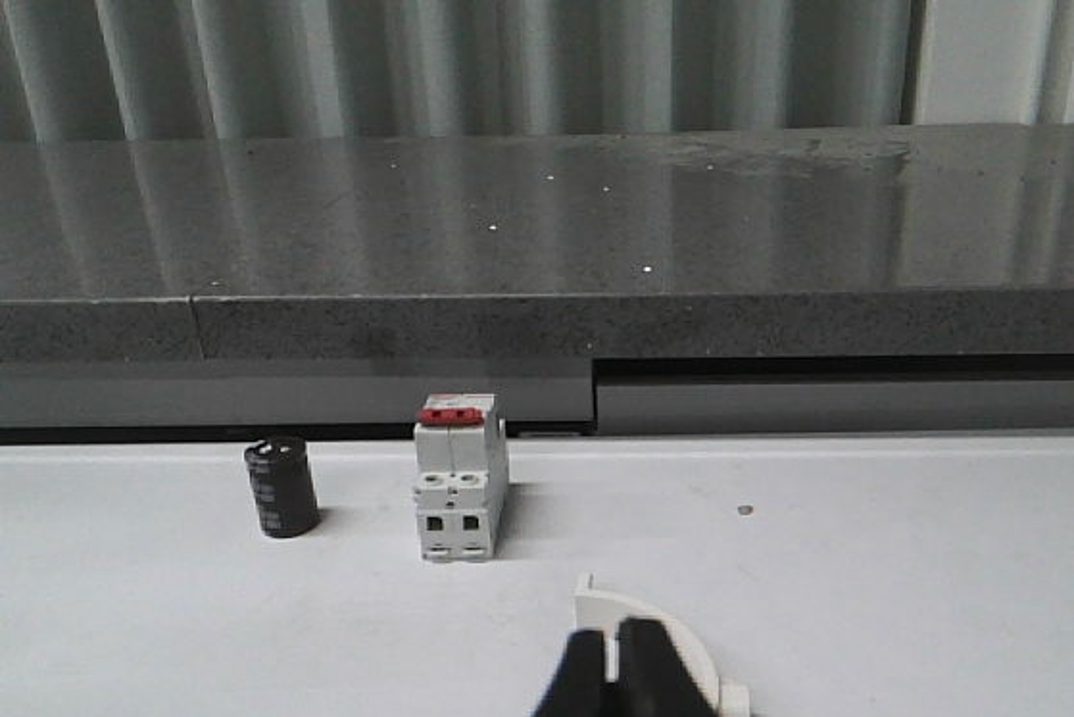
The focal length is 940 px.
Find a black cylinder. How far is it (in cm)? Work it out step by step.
Position in the image: (279, 471)
Endpoints: (271, 436), (294, 536)
Size in pixels = √((294 - 271)² + (536 - 436)²) = 103 px
Real size ≈ 5.3 cm
Distance = focal length × real size / size in pixels = 940 × 5.3 / 103 = 48.4 cm
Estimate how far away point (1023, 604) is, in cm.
42.9
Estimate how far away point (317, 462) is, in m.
0.573
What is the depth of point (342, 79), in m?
0.991
